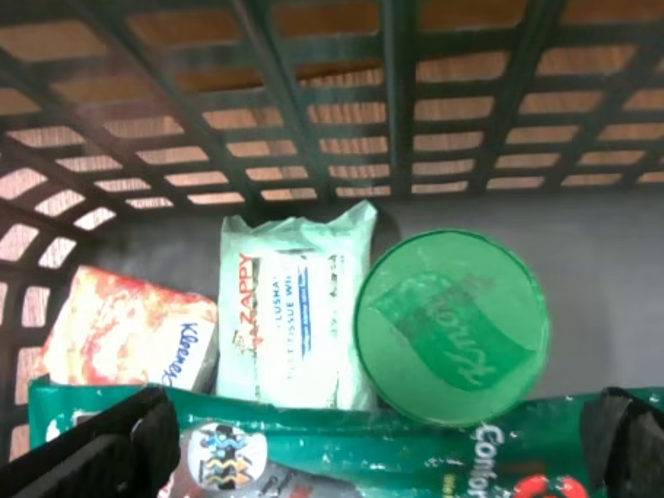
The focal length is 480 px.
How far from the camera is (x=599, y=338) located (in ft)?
0.734

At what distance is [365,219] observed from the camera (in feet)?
0.764

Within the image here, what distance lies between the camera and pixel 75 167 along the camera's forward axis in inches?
7.86

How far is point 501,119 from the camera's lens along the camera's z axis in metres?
0.162

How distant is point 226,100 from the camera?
0.154 metres

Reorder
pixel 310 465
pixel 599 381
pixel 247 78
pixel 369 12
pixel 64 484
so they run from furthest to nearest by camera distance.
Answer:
1. pixel 599 381
2. pixel 310 465
3. pixel 247 78
4. pixel 369 12
5. pixel 64 484

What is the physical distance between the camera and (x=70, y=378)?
0.223 meters

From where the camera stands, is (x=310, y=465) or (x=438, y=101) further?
(x=310, y=465)

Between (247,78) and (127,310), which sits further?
(127,310)

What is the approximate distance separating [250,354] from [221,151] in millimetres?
92

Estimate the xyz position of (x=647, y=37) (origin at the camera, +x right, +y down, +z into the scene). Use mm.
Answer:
(86, -58, 119)

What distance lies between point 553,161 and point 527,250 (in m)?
0.057

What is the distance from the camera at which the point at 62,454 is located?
0.071 m

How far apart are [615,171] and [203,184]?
7.35 inches

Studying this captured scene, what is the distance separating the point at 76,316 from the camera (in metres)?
0.233

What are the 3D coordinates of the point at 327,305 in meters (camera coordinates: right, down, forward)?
(-0.001, 0.026, 0.218)

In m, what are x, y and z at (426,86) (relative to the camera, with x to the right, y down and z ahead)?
(0.030, -0.051, 0.145)

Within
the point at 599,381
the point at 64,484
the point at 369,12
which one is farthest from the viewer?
the point at 599,381

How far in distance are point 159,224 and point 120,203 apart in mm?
24

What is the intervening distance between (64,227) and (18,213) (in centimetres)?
2.4

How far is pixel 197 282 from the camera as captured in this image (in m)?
0.255

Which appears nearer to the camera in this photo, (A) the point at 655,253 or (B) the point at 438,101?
(B) the point at 438,101

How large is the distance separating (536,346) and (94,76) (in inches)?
6.13
